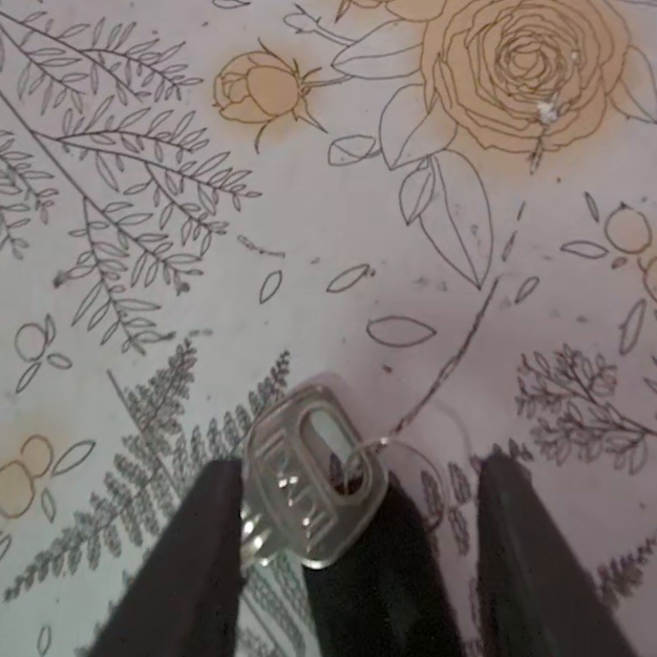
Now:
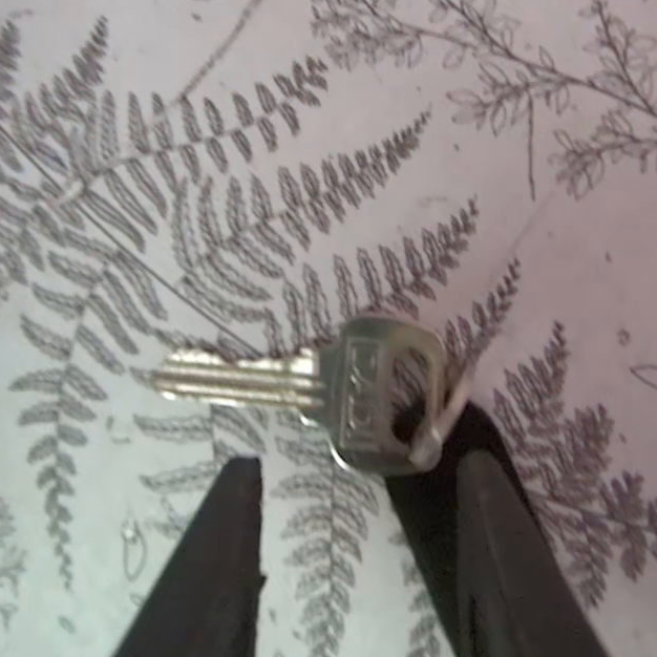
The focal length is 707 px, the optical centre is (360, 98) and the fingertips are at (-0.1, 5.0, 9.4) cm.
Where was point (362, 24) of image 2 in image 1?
[576, 409]
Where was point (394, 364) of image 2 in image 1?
out of view
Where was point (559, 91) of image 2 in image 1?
out of view
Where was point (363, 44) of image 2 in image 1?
[576, 435]
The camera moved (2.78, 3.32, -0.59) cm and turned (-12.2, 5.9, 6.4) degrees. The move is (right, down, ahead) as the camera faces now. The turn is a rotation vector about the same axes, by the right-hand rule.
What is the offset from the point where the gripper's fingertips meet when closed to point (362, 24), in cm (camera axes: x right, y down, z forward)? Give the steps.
Match in image 1: (576, 409)
Lens distortion: small, but non-square pixels can throw off triangulation
Estimated depth ≈ 13.9 cm
Right of the camera = (x - centre x) · depth / focal length = (362 - 360) · 13.9 / 707 = 0.0 cm
Down from the camera = (y - centre y) · depth / focal length = (24 - 98) · 13.9 / 707 = -1.5 cm
Offset = (right, down, depth) - fingertips = (0.0, -1.5, 13.9) - (-0.1, 5.0, 9.4) = (0.1, -6.5, 4.5) cm
Between the fingers? no
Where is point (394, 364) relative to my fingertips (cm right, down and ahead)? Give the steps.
Match in image 1: out of view, so can't triangulate
Estimated depth ≈ 12.8 cm
Right of the camera ≈ 0.6 cm
Down from the camera ≈ 4.5 cm
Offset = (right, down, depth) - fingertips = (0.6, 4.5, 12.8) - (-0.1, 5.0, 9.4) = (0.7, -0.5, 3.4) cm
Between the fingers? no
